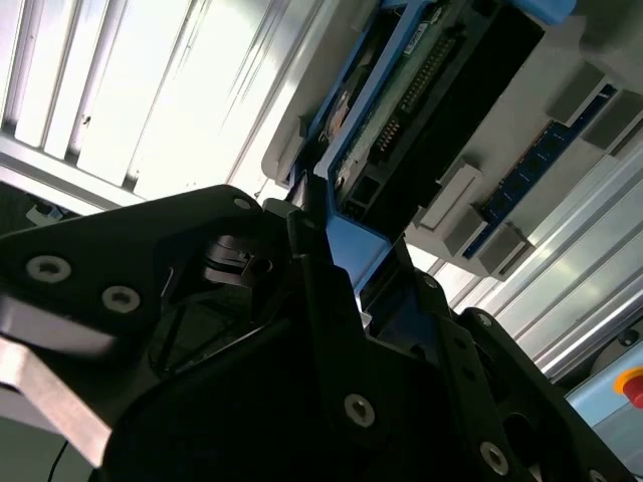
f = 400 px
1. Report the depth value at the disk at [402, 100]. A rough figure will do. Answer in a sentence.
In this image, the depth of the disk at [402, 100] is roughly 12 centimeters.
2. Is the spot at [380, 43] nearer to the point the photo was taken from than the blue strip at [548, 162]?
Yes
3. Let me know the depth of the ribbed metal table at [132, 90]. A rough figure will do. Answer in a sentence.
The ribbed metal table at [132, 90] has a depth from the camera of 25 centimeters.
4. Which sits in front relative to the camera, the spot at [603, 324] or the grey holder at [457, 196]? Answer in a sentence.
Out of the spot at [603, 324] and the grey holder at [457, 196], closest to the camera is the grey holder at [457, 196].
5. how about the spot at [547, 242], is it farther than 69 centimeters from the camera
No
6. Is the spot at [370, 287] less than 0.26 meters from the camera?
Yes
